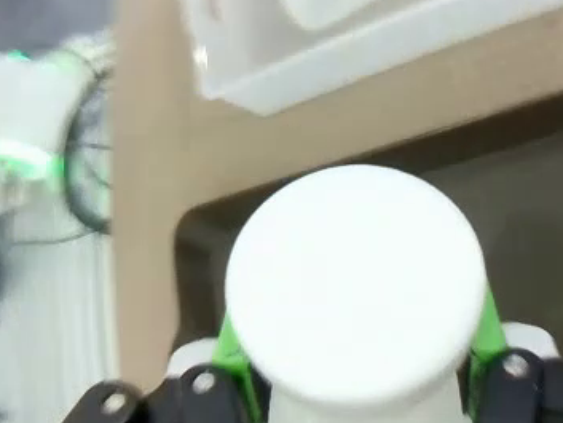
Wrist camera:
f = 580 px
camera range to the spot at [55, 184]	76.9 centimeters
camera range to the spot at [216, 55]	42.3 centimeters
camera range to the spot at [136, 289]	49.0 centimeters
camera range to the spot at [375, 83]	41.7 centimeters
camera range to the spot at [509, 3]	34.1 centimeters
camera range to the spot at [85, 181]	74.5 centimeters
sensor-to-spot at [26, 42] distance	220.5 centimeters
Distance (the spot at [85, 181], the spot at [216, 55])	39.4 centimeters
